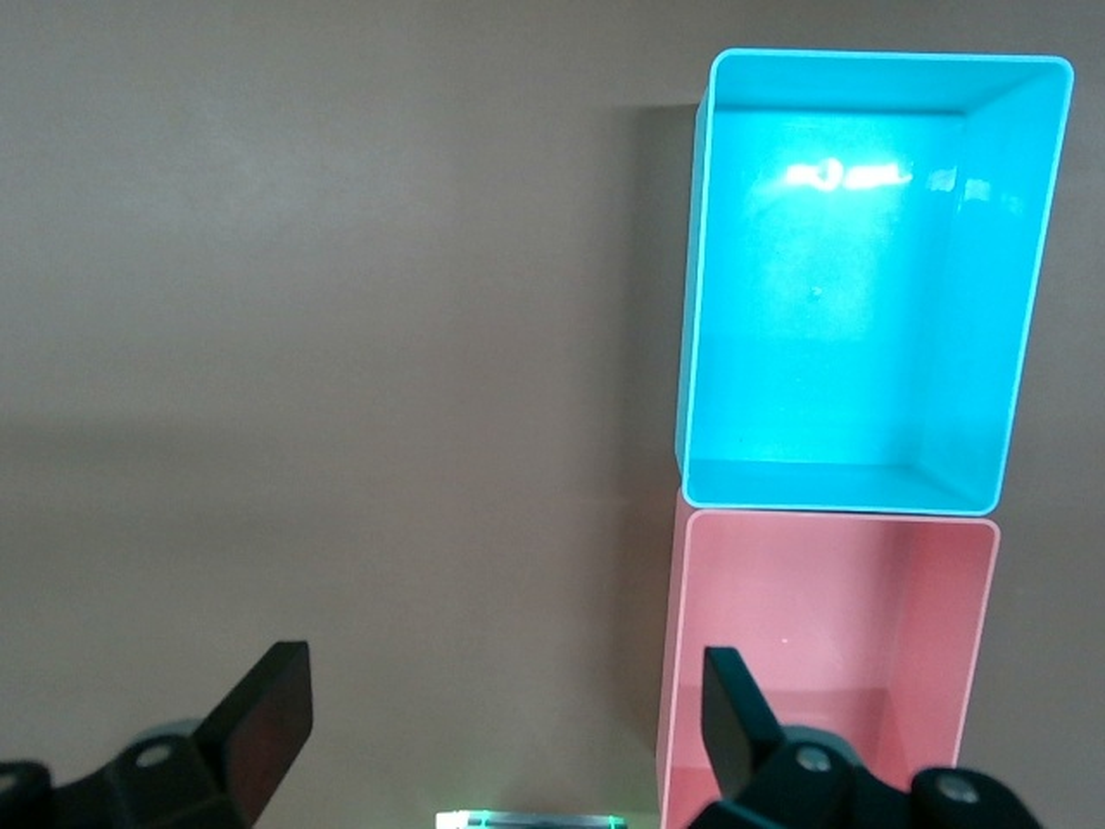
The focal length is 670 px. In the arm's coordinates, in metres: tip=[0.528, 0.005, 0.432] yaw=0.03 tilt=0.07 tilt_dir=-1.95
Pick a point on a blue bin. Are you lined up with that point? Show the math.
Blue bin: pixel (689, 311)
Where the gripper would land: (554, 395)
Offset right in the picture ≈ 0.106 m
Offset up in the picture ≈ 0.075 m
Picture right, in the arm's axes = (cos(yaw), sin(yaw)) = (cos(0.03), sin(0.03)) = (1.000, 0.030)
Picture up, in the arm's axes = (-sin(yaw), cos(yaw)) = (-0.030, 1.000)
Move = offset right × picture right + offset up × picture up = 0.106 × (1.000, 0.030) + 0.075 × (-0.030, 1.000) = (0.104, 0.078) m
New position = tip + move = (0.528, 0.005) + (0.104, 0.078) = (0.632, 0.083) m
Distance to move = √(0.104² + 0.078²) = 0.130 m
Lined up (within 0.02 m)? 0.130 ≥ 0.02, so no
